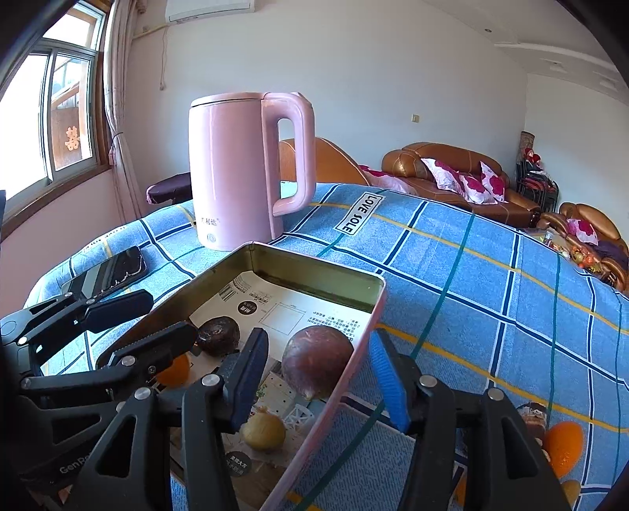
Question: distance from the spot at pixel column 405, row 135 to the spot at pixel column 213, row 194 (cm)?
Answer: 255.1 centimeters

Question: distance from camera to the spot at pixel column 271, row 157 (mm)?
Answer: 284 millimeters

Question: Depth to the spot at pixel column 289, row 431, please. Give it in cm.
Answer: 13.1 centimeters

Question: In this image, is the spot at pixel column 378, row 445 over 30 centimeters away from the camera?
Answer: no

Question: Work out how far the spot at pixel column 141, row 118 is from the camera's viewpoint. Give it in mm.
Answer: 1366 millimeters

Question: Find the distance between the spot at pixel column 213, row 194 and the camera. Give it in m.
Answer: 0.285 meters

